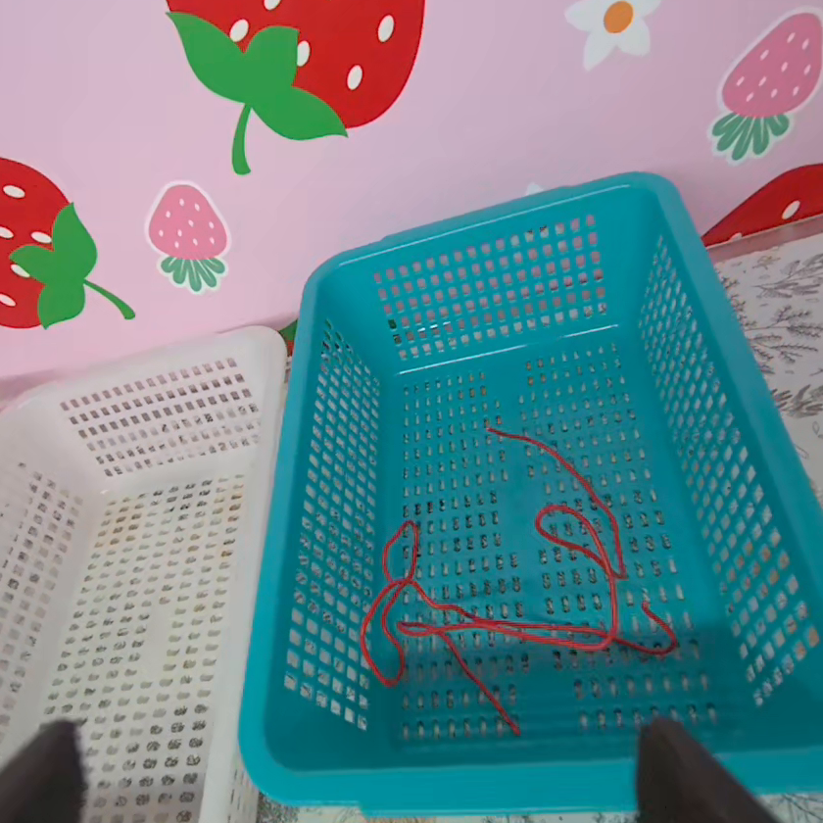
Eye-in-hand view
breadth of the teal basket at (447, 781): 261 millimetres
the teal basket at (447, 781) distance from viewpoint: 262 millimetres
